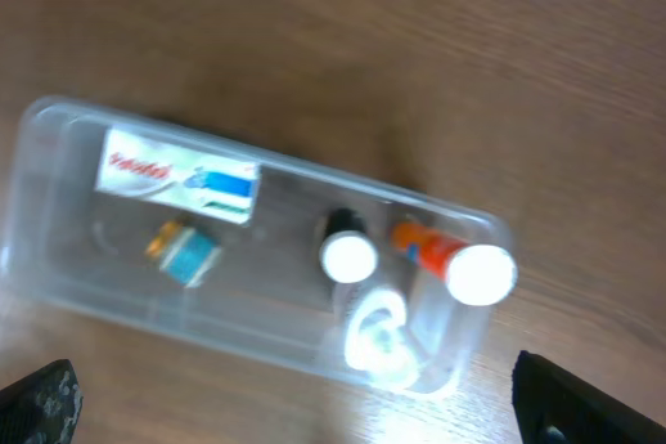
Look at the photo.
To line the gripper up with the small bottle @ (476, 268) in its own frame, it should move 0.107 meters to the right and 0.042 meters down.
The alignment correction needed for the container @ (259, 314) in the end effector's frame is 0.020 meters to the left and 0.156 meters down.
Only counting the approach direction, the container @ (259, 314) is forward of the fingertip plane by 0.242 meters.
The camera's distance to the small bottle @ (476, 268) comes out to 0.228 meters.
